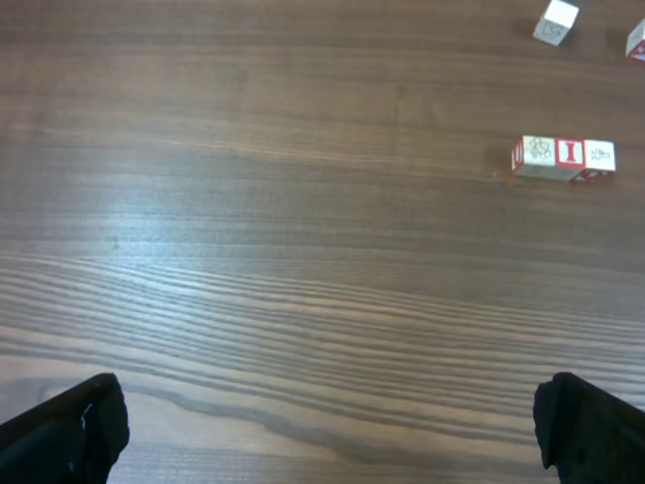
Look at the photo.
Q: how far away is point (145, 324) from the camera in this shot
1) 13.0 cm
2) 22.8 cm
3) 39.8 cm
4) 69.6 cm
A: 3) 39.8 cm
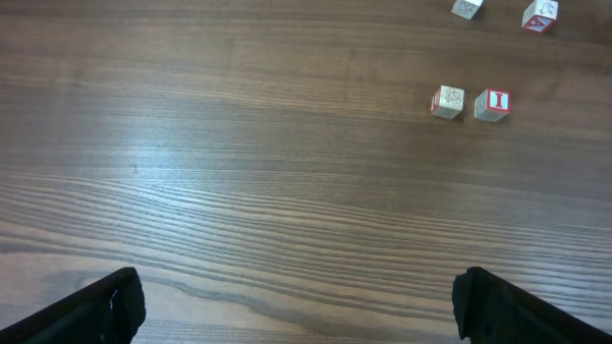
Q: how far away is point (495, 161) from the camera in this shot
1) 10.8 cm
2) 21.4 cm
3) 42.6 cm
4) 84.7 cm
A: 3) 42.6 cm
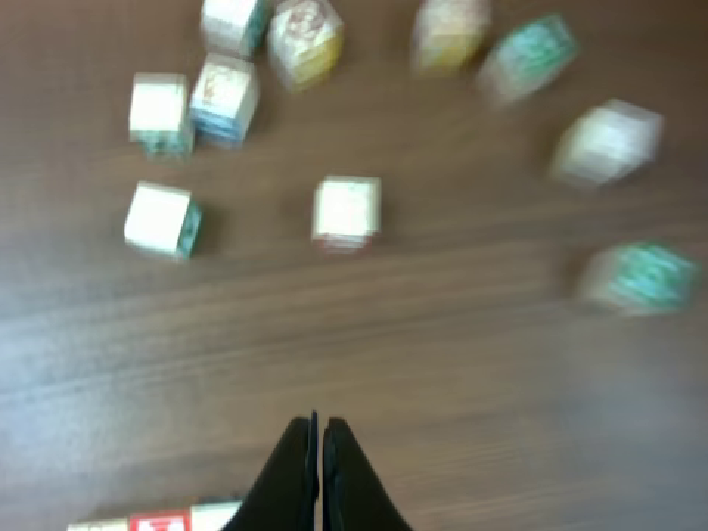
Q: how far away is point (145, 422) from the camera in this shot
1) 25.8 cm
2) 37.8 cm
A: 1) 25.8 cm
